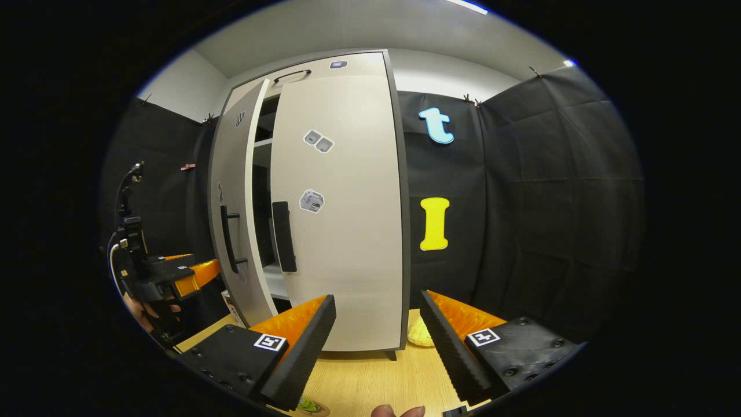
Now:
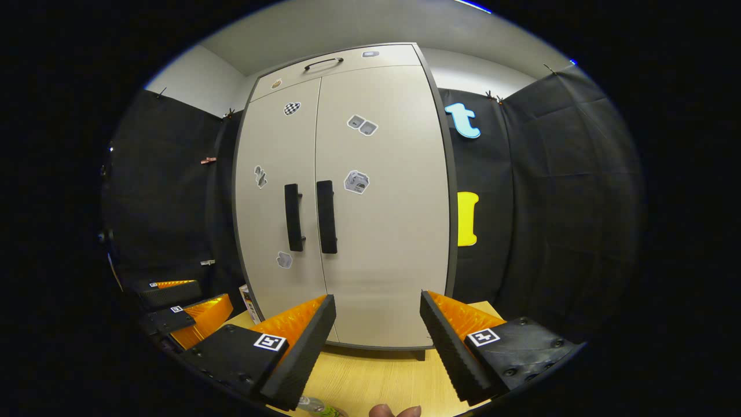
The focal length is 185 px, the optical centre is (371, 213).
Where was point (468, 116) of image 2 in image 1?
[442, 121]
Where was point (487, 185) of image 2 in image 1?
[459, 190]
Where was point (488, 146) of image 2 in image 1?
[462, 151]
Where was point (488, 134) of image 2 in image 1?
[463, 139]
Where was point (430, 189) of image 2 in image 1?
[382, 205]
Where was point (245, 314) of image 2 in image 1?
[229, 317]
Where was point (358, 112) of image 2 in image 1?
[316, 127]
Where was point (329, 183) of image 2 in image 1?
[284, 203]
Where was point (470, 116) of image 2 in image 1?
[444, 120]
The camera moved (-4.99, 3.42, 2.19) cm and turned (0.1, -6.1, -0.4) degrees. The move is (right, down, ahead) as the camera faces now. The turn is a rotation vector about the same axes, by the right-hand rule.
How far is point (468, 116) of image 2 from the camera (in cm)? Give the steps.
Match in image 1: (442, 121)
Lens distortion: too large to triangulate
Estimated depth ≈ 88.3 cm
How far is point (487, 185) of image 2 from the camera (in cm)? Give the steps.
Match in image 1: (459, 190)
Lens distortion: too large to triangulate
Estimated depth ≈ 87.7 cm
